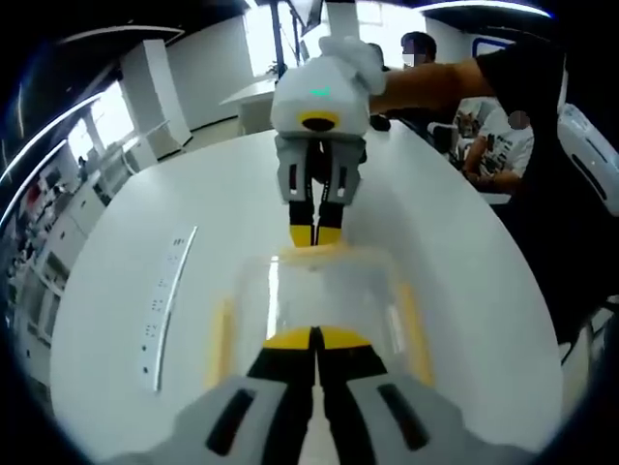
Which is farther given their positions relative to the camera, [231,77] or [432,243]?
[231,77]

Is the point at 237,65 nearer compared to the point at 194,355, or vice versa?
the point at 194,355

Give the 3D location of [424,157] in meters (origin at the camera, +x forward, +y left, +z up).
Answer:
(0.427, -0.276, 0.184)

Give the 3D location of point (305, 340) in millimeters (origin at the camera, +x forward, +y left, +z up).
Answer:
(90, 4, -53)

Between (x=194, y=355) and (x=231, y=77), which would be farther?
(x=231, y=77)

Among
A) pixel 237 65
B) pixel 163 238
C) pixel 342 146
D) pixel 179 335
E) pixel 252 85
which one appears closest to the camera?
pixel 342 146

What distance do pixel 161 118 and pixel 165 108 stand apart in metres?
0.211

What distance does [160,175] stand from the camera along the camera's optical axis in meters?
0.563

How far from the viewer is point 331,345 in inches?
3.29

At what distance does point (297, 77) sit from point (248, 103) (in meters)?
2.321

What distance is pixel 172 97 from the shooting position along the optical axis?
9.009 ft

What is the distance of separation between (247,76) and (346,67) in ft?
15.967

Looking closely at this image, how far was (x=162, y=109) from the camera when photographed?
253.7 cm

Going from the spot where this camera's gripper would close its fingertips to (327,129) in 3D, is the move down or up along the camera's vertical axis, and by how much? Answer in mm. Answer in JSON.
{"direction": "up", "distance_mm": 126}

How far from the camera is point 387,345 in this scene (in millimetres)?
179

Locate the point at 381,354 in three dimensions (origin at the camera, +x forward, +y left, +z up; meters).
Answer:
(0.174, -0.071, -0.126)

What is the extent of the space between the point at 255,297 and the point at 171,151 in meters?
4.311

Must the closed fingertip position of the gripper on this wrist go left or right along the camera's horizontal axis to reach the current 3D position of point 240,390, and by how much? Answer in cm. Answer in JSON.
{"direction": "left", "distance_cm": 2.1}

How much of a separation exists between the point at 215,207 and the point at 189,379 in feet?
1.017

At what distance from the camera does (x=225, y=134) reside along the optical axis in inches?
123.14

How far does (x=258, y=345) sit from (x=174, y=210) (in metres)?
0.368

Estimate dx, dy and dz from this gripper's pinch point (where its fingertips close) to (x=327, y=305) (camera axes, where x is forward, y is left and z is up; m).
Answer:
(0.096, -0.019, -0.033)

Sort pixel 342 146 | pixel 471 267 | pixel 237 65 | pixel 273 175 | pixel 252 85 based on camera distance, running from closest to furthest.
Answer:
pixel 342 146, pixel 471 267, pixel 273 175, pixel 252 85, pixel 237 65

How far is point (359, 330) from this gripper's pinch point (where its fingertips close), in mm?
104

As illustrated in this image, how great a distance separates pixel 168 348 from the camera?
7.31 inches

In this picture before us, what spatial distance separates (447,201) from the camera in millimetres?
314

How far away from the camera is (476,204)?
0.301 m
